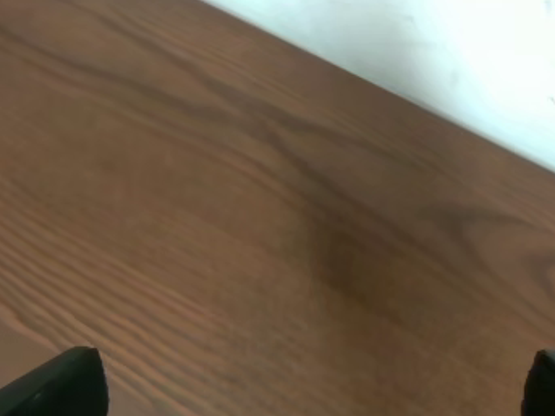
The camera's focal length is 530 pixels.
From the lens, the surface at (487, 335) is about 0.425 metres away.
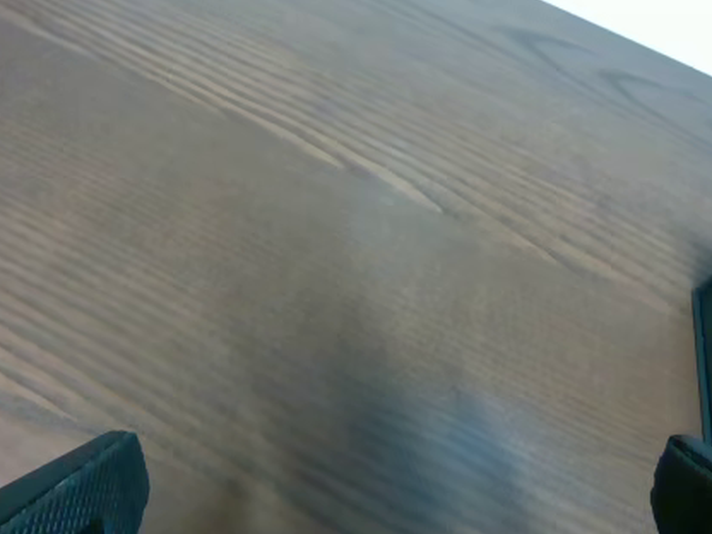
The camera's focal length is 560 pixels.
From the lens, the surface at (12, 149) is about 0.277 metres away.
